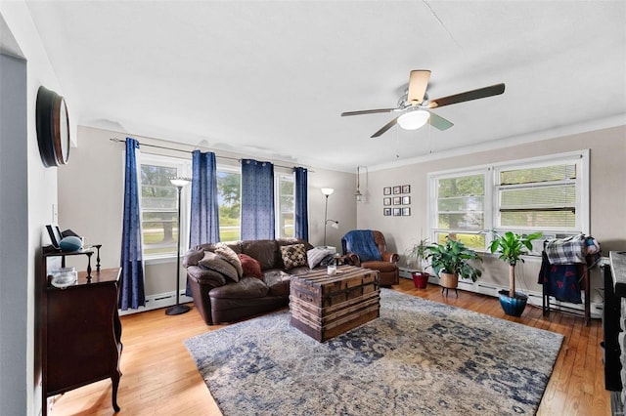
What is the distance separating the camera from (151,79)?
2.15 meters

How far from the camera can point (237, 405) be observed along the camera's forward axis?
1.68 m

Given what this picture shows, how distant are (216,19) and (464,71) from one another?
1888mm

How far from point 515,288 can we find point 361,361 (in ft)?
10.3

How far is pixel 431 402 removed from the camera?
5.58 feet

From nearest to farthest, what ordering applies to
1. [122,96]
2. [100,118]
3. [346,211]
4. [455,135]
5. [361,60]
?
[361,60] < [122,96] < [100,118] < [455,135] < [346,211]

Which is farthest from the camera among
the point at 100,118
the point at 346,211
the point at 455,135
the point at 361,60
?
the point at 346,211

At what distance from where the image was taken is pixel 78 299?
1.59 metres

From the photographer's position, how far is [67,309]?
5.13 feet

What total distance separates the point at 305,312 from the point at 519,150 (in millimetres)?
3940

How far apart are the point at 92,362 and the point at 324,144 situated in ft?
11.8

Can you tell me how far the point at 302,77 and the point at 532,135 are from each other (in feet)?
11.8

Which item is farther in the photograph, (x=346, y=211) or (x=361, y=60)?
(x=346, y=211)

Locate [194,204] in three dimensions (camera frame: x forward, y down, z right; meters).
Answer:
(3.69, -0.05, -1.78)

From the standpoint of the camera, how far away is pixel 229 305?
2928mm

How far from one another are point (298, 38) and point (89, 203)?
319 centimetres

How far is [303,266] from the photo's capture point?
4.14 metres

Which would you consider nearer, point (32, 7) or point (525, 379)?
point (32, 7)

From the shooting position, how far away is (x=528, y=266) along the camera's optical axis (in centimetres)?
363

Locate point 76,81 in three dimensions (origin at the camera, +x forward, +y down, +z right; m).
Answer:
(2.18, -1.12, -2.09)

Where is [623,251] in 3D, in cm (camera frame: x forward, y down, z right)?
(280, 50, 354)

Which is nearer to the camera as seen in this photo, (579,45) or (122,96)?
(579,45)

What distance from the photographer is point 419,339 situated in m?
2.55
